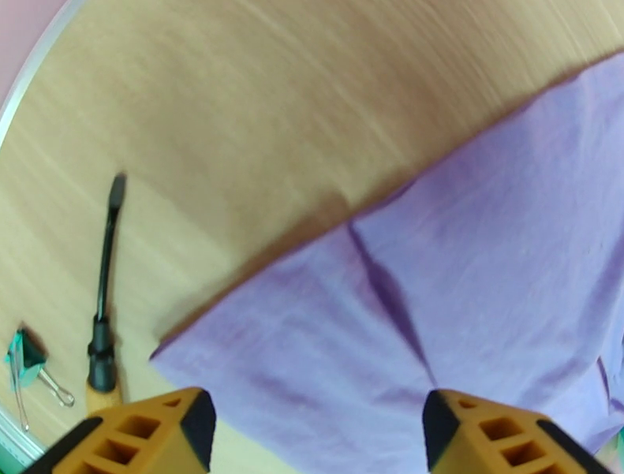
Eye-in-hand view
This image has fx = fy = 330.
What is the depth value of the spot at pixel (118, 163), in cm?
I'd say 11.1 centimeters.
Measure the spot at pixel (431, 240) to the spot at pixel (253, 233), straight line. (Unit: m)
About 0.071 meters.
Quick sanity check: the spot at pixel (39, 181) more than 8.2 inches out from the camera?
no
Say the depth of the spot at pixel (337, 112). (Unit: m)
0.111 meters, roughly.
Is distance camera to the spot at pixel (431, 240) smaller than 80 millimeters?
no
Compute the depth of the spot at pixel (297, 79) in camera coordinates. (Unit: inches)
The depth is 4.2 inches.
